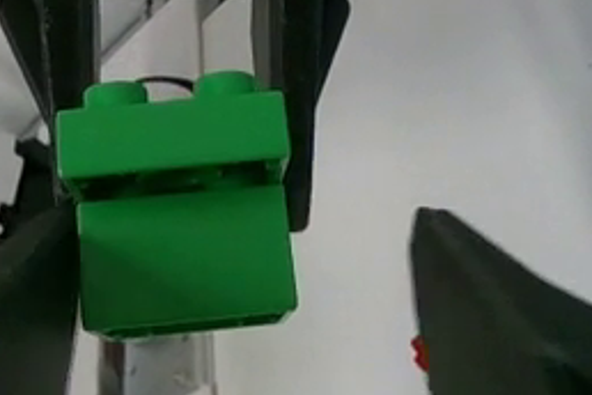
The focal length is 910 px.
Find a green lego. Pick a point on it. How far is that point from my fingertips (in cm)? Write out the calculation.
Where the fingertips would meet: pixel (245, 229), depth ≈ 14.9 cm
Green lego: pixel (170, 180), depth ≈ 13.3 cm
Forward = object depth - fingertip depth = 13.3 - 14.9 = -1.6 cm
Right of the fingertips ≈ -1.1 cm
Down from the fingertips ≈ -0.9 cm
Straight-line distance = sqrt(forward^2 + right^2 + down^2) = sqrt((-1.6)^2 + (-1.1)^2 + (-0.9)^2) = 2.1 cm
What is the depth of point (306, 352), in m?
0.523
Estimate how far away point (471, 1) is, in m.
0.540
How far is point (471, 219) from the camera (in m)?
0.469
